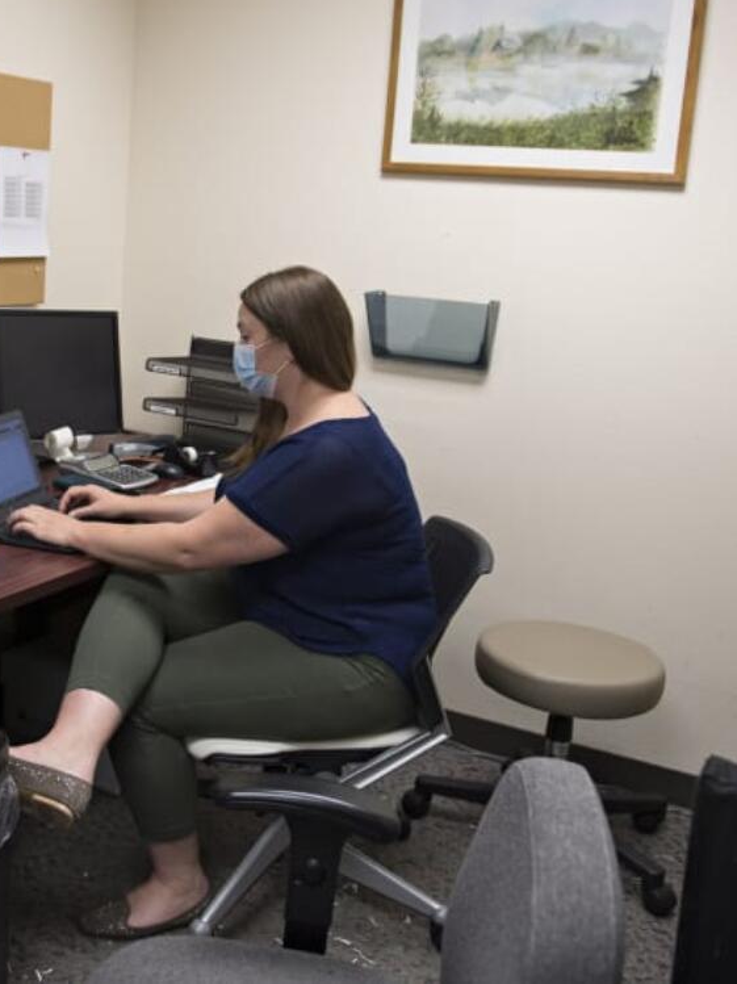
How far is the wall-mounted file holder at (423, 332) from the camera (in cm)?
293.9
